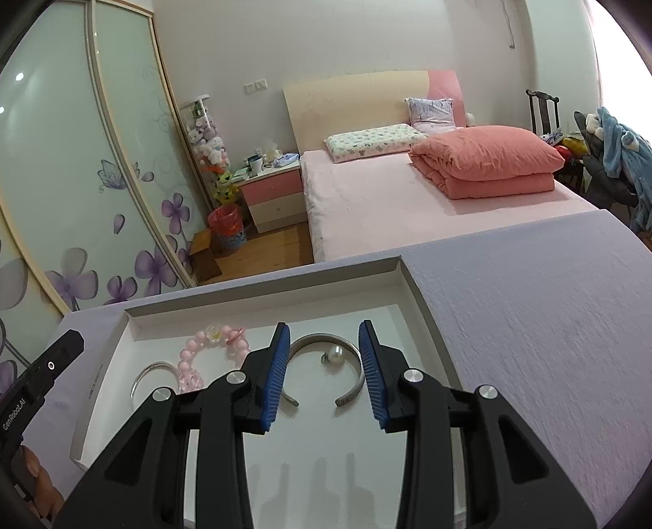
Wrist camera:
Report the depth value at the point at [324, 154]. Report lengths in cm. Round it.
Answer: ~172 centimetres
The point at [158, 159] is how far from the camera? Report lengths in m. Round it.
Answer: ~1.32 metres
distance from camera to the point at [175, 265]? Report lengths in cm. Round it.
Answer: ~140 centimetres
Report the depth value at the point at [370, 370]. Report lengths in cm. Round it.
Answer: ~9 centimetres
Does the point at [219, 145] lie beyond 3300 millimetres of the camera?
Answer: No
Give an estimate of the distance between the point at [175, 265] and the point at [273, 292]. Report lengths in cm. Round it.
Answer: ~146 centimetres
